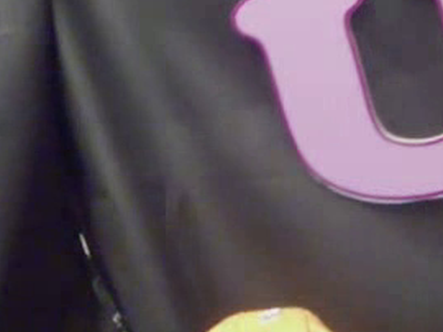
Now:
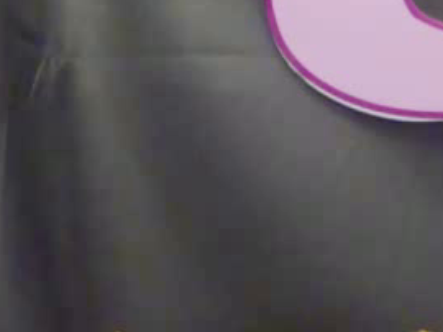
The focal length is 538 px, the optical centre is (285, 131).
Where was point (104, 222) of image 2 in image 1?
[228, 282]
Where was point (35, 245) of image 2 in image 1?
[190, 304]
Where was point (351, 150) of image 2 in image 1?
[368, 225]
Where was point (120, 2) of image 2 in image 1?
[205, 152]
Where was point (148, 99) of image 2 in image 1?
[238, 209]
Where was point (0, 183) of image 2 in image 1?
[164, 277]
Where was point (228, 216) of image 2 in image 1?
[300, 270]
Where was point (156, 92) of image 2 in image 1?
[242, 205]
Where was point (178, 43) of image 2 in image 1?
[247, 174]
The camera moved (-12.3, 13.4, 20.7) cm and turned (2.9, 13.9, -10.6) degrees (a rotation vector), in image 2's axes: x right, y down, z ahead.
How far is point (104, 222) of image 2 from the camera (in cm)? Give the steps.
Same point in image 1: (228, 282)
Lens distortion: too large to triangulate
Estimated depth ≈ 36.4 cm
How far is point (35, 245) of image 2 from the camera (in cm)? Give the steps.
Same point in image 1: (190, 304)
Lens distortion: too large to triangulate
Estimated depth ≈ 31.2 cm
